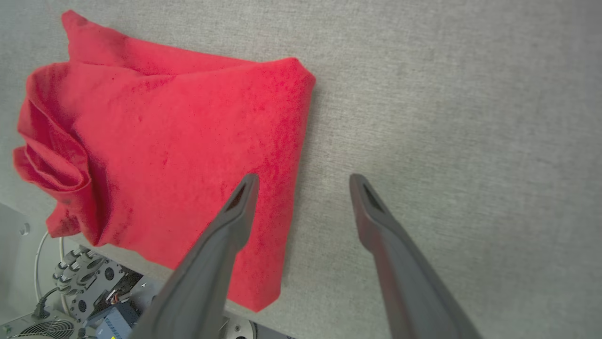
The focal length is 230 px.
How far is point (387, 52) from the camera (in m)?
0.149
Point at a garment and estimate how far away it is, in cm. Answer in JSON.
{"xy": [178, 141], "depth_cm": 15.4}
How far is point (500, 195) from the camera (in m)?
0.135
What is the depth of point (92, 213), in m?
0.164
